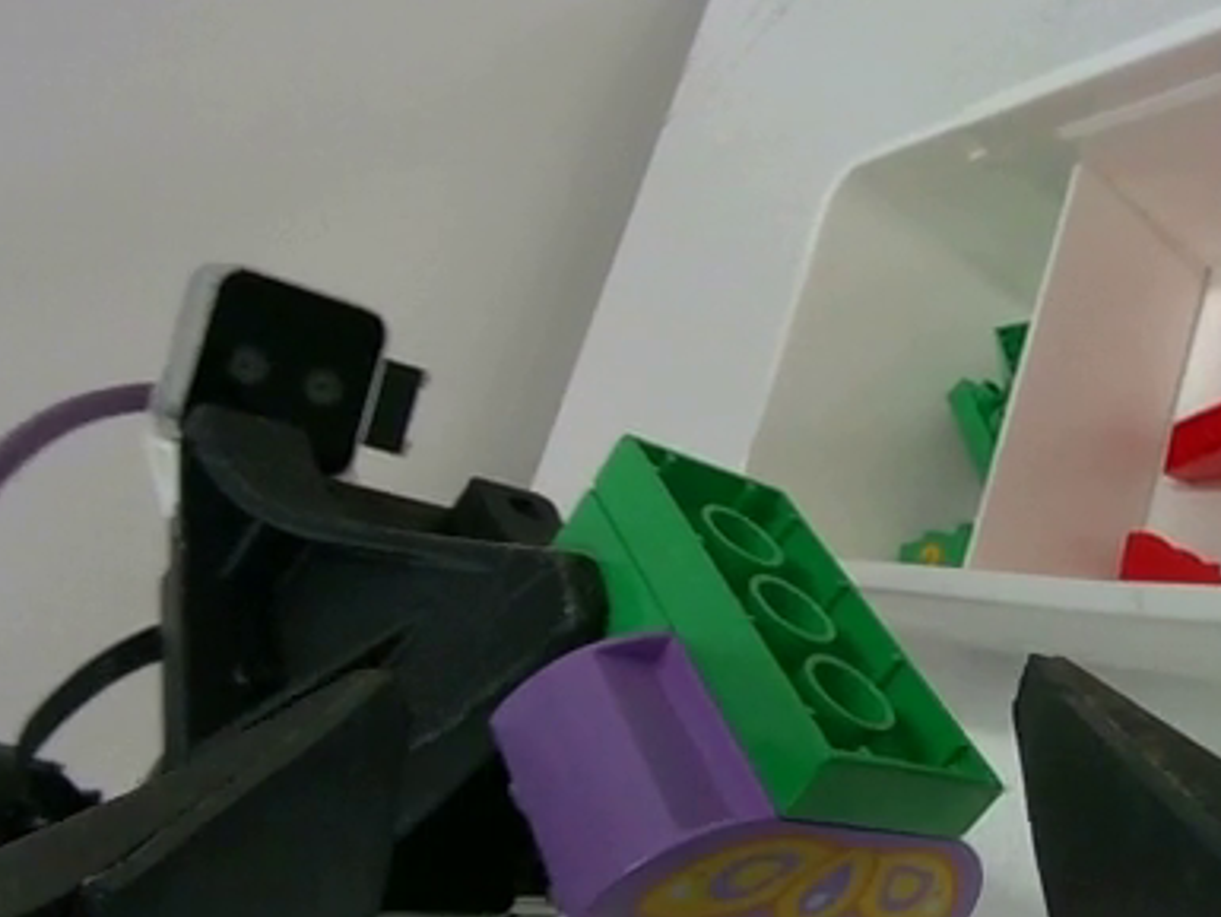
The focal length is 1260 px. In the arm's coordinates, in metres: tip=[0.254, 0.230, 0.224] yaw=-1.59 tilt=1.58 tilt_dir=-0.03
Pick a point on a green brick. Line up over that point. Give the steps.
Green brick: pixel (708, 556)
Spot straight below the gripper: (710, 688)
Error right in the image ≈ 0.002 m
Error up in the image ≈ 0.018 m
Image right, in the arm's axes = (cos(yaw), sin(yaw)) = (cos(-1.59), sin(-1.59)) = (-0.019, -1.000)
Image up, in the arm's axes = (-sin(yaw), cos(yaw)) = (1.000, -0.019)
Move = error right × image right + error up × image up = 0.002 × (-0.019, -1.000) + 0.018 × (1.000, -0.019) = (0.018, -0.002) m
New position = tip + move = (0.254, 0.230) + (0.018, -0.002) = (0.272, 0.228) m
Distance to move = √(0.018² + (-0.002)²) = 0.018 m
Lined up before moving (within 0.02 m)? 0.018 < 0.02, so yes
